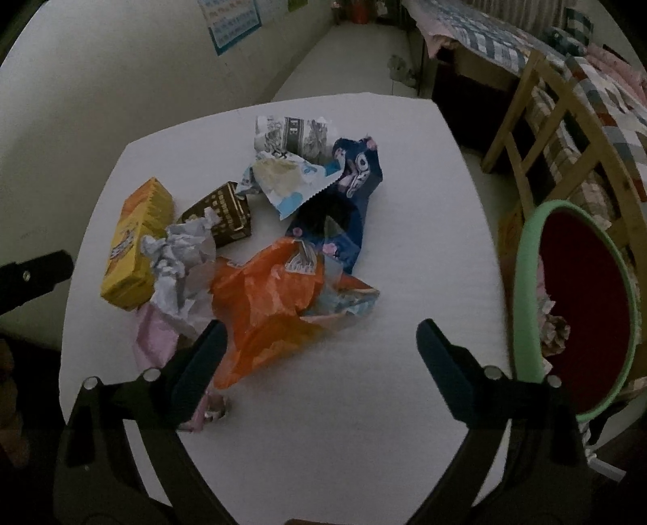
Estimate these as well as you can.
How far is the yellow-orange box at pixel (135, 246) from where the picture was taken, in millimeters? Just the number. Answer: 158
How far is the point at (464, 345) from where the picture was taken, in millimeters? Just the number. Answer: 166
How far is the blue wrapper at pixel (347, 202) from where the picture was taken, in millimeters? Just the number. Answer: 187
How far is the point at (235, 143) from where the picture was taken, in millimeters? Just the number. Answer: 281
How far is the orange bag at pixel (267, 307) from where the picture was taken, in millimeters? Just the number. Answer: 143
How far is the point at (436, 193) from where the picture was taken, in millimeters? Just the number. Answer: 225
